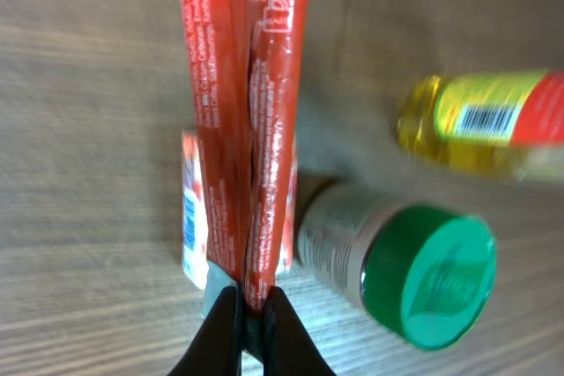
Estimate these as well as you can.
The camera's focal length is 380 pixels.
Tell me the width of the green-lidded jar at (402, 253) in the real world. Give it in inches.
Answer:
2.3in
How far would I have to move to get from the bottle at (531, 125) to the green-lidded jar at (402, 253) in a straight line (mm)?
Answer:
91mm
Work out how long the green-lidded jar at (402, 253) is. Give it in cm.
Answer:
9.8cm
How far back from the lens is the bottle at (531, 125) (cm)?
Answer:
17.8cm
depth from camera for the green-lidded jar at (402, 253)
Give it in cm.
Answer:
16.2cm
